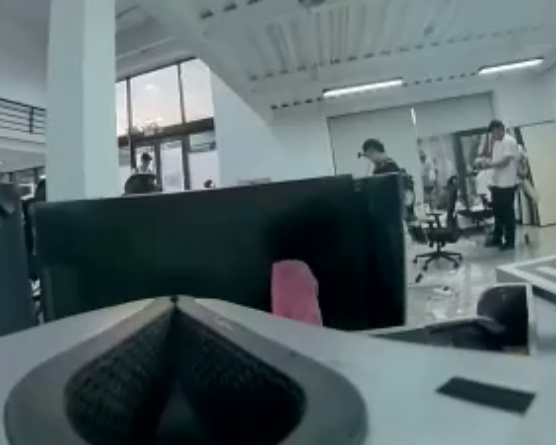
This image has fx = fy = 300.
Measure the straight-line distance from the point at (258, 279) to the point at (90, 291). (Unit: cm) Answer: Around 18.4 centimetres, point to point.
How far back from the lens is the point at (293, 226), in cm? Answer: It's roughly 26.4 centimetres from the lens.
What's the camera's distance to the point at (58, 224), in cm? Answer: Close to 27.8 centimetres.
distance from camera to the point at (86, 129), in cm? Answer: I'd estimate 94.2 centimetres.
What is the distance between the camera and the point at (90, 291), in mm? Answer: Its depth is about 286 millimetres.
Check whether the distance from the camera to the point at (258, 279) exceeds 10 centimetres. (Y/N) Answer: Y.
